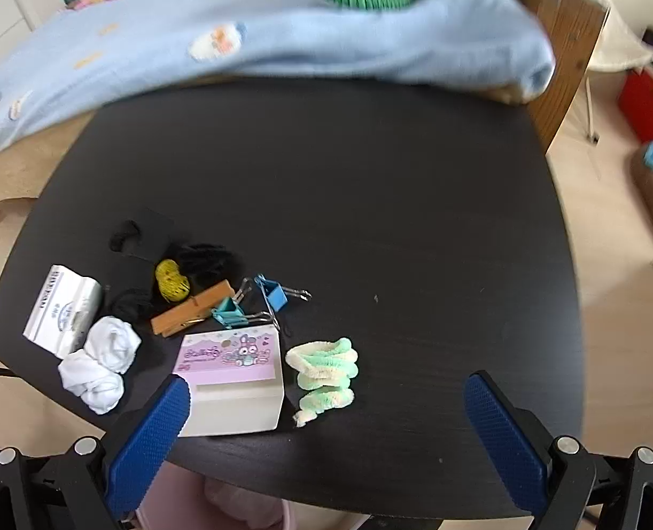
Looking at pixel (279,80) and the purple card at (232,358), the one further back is pixel (279,80).
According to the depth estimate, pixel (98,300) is 0.203 metres from the camera.
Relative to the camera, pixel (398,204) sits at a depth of 0.240 metres.
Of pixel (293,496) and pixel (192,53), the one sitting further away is pixel (192,53).
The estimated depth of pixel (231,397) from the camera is 0.177 metres.
